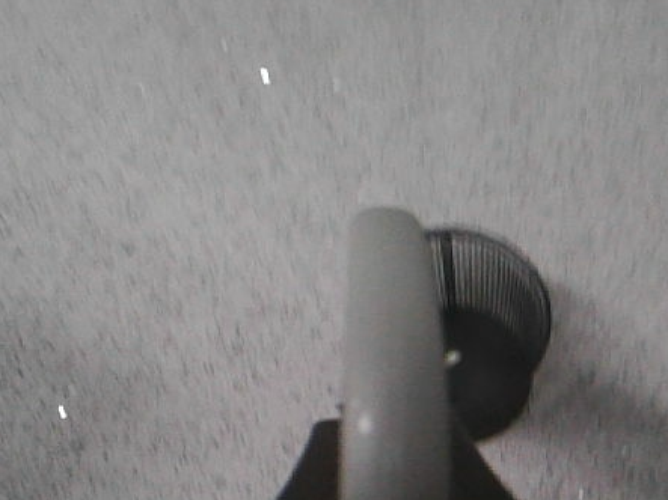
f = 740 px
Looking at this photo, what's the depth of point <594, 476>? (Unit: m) 0.374 metres
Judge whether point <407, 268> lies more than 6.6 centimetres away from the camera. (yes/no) yes
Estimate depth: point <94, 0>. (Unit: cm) 61.3 centimetres
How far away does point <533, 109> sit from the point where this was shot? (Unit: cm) 48.9 centimetres
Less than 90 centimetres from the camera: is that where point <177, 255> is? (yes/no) yes
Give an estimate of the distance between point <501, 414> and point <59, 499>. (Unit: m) 0.249 metres
